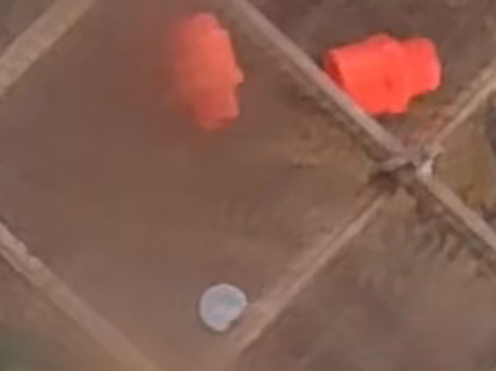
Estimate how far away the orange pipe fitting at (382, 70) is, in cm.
64.1
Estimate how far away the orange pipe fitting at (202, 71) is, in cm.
65.3
